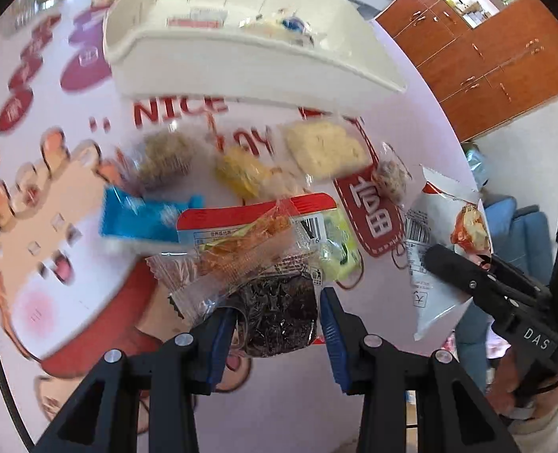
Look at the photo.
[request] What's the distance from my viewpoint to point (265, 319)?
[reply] 4.0 in
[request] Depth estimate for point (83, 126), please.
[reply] 6.0 in
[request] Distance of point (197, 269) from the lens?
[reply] 4.1 in
